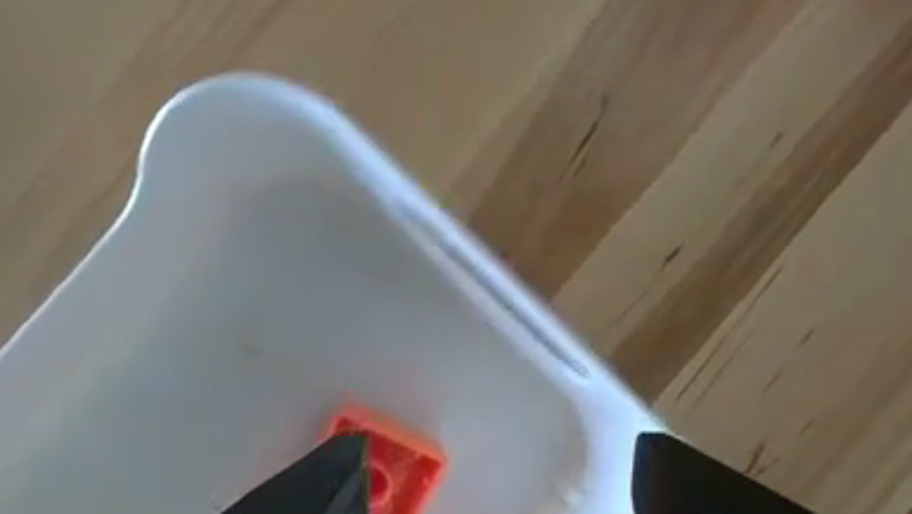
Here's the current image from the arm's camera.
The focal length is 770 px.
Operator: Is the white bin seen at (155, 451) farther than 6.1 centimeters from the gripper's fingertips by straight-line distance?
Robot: yes
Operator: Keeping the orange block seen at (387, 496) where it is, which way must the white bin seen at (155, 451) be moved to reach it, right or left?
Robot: right
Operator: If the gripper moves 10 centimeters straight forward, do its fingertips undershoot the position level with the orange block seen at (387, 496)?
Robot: no
